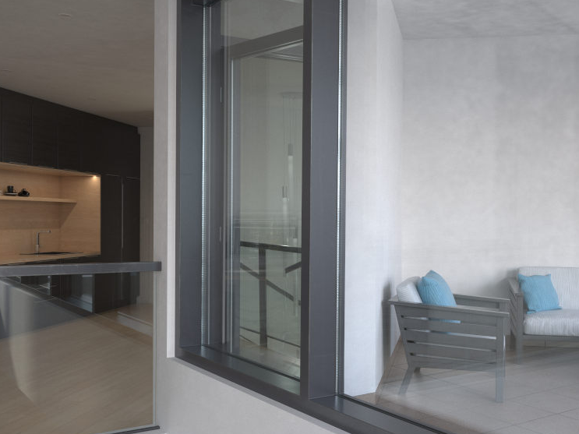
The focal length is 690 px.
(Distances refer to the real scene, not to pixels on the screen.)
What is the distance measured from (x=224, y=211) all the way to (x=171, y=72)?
0.81m

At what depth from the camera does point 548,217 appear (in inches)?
71.6

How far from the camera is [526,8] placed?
1.89 metres

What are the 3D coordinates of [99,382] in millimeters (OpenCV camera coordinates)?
(-969, 845, 3579)

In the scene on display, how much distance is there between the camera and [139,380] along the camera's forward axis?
369 cm

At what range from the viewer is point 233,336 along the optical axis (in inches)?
133

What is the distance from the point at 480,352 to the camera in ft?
6.63

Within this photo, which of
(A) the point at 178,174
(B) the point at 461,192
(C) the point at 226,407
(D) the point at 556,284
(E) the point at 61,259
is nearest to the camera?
(D) the point at 556,284

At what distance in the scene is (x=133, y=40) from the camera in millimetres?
5482

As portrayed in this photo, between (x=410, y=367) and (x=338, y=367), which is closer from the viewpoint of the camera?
(x=410, y=367)

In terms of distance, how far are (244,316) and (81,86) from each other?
4959 mm

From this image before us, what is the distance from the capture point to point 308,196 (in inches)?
102

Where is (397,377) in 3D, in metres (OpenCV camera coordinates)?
(0.37, 0.55, 2.34)

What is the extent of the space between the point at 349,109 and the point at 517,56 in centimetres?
79

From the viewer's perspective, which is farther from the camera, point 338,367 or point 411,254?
point 338,367

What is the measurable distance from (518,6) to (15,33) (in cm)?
442

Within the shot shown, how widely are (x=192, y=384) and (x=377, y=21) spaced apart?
76.1 inches

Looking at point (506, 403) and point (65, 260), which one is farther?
point (65, 260)

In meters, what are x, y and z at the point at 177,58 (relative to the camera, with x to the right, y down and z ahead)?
(-0.58, -0.83, 3.67)

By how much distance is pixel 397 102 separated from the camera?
236 centimetres

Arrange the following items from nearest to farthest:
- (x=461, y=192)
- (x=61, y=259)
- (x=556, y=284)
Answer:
(x=556, y=284)
(x=461, y=192)
(x=61, y=259)

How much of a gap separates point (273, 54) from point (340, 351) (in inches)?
52.7

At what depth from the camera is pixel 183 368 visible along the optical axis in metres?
3.47
